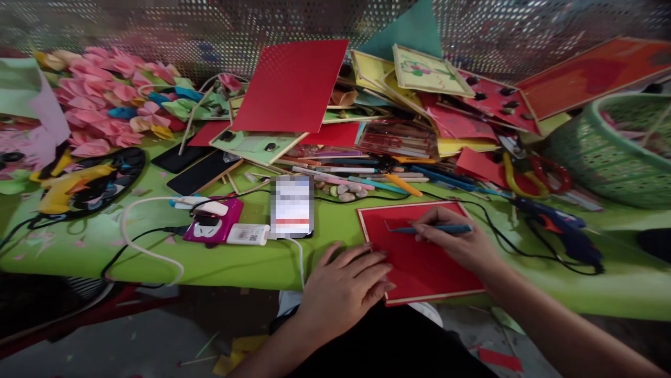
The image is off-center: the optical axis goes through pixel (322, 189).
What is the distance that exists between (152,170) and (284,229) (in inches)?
13.54

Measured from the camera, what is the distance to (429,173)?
331 millimetres

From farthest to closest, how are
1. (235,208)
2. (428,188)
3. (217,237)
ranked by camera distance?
(428,188) → (235,208) → (217,237)

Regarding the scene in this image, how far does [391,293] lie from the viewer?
9.32 inches

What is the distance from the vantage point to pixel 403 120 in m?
0.356

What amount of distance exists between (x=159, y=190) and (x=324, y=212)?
1.096ft

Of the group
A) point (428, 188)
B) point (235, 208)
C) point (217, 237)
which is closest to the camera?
point (217, 237)

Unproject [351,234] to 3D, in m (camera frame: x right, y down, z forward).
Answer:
(0.050, 0.102, 0.282)

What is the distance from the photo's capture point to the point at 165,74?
40.7 centimetres

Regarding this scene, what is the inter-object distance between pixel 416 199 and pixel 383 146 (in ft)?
0.529

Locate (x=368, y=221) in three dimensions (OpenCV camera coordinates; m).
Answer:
(0.083, 0.077, 0.294)

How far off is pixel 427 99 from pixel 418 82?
0.041 m

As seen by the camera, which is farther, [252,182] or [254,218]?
[252,182]

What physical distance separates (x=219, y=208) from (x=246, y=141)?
0.590ft

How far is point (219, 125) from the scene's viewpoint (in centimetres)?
41.4

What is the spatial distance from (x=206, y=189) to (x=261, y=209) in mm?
127

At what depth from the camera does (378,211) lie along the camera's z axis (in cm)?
30.5

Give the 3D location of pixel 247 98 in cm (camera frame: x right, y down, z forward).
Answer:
(-15.1, -24.3, 33.6)

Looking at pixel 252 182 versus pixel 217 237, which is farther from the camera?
pixel 252 182

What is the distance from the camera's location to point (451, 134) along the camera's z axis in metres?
0.288

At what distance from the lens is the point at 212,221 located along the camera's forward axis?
253mm

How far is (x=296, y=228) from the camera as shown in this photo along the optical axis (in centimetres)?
27.7
